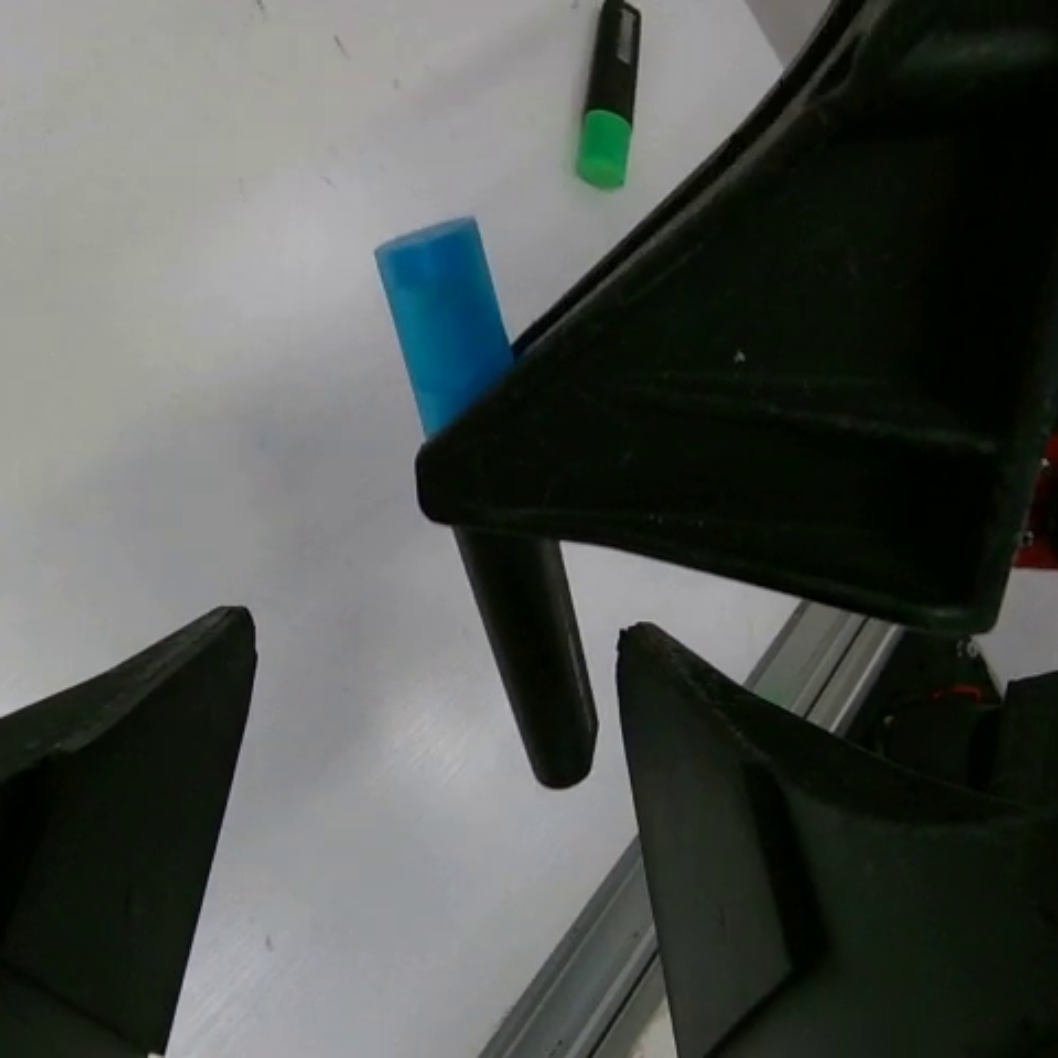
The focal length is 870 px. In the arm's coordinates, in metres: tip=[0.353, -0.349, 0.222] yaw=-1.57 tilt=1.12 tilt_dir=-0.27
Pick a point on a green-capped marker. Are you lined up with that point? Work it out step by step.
Green-capped marker: at (609, 100)
Going straight down, the gripper lands at: (188, 658)
Offset right in the image: about 0.184 m
Offset up in the image: about 0.284 m
Image right, in the arm's axes = (cos(yaw), sin(yaw)) = (cos(-1.57), sin(-1.57)) = (0.001, -1.000)
Image up, in the arm's axes = (-sin(yaw), cos(yaw)) = (1.000, 0.001)
Move = offset right * image right + offset up * image up = 0.184 * (0.001, -1.000) + 0.284 * (1.000, 0.001) = (0.284, -0.184) m
Target = tip + move = (0.353, -0.349) + (0.284, -0.184) = (0.637, -0.533) m
Distance to move = sqrt(0.284^2 + (-0.184)^2) = 0.338 m
Lined up (within 0.02 m)? 0.338 >= 0.02, so no
